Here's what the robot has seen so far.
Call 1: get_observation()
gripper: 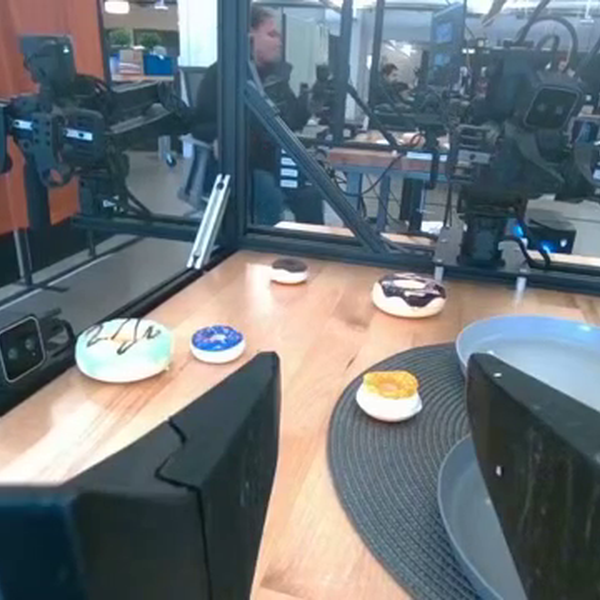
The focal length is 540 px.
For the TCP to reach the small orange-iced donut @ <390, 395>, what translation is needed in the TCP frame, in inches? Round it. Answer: 2 right / 6 down / 10 forward
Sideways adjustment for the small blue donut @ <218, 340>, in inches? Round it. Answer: 4 left
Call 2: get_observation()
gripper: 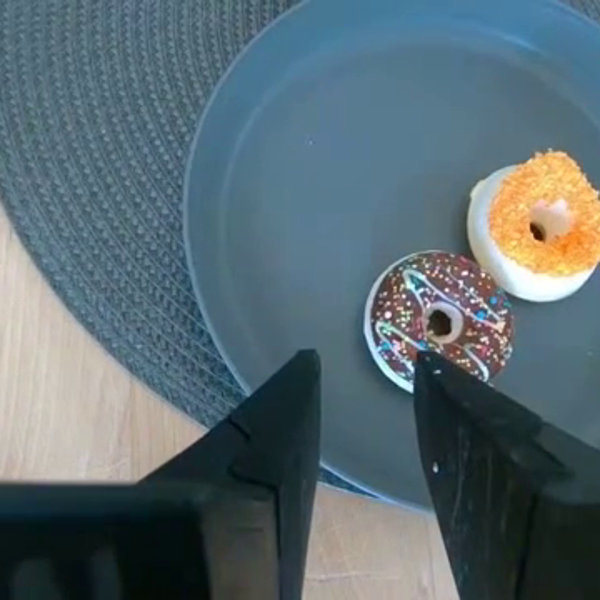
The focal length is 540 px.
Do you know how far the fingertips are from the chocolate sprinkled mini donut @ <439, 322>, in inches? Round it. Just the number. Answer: 3
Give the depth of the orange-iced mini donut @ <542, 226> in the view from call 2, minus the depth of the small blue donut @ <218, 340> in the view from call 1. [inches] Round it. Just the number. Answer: -12
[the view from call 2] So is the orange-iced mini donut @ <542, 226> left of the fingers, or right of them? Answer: right
